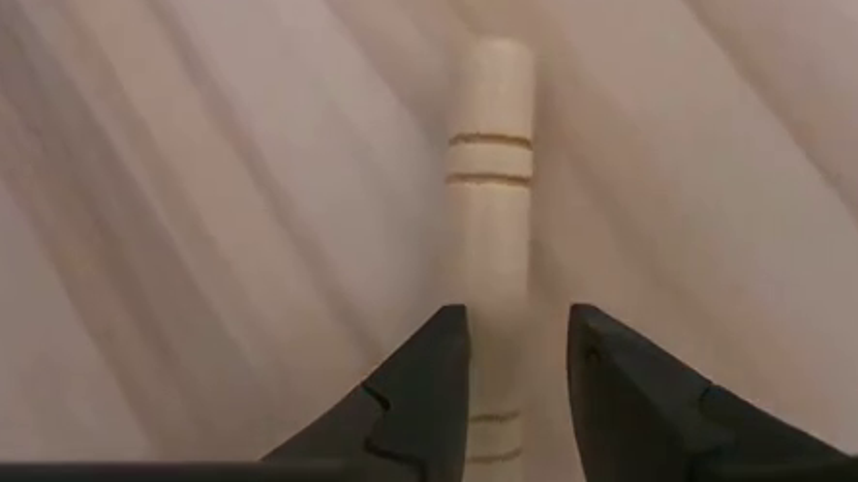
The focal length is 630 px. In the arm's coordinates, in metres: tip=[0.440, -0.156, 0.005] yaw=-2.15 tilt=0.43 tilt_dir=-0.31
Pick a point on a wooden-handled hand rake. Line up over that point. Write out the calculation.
Wooden-handled hand rake: at (490, 180)
Spot straight below the gripper: (519, 330)
Gap right in the picture: about -0.005 m
Gap up in the picture: about 0.026 m
Picture right, in the arm's axes = (cos(yaw), sin(yaw)) = (cos(-2.15), sin(-2.15)) = (-0.547, -0.837)
Picture up, in the arm's axes = (-sin(yaw), cos(yaw)) = (0.837, -0.547)
Move = gap right * picture right + gap up * picture up = -0.005 * (-0.547, -0.837) + 0.026 * (0.837, -0.547) = (0.024, -0.010) m
Target = tip + move = (0.440, -0.156) + (0.024, -0.010) = (0.464, -0.166) m
Distance to move = sqrt(0.024^2 + (-0.010)^2) = 0.026 m
Already lined up (within 0.02 m)? 0.026 >= 0.02, so no
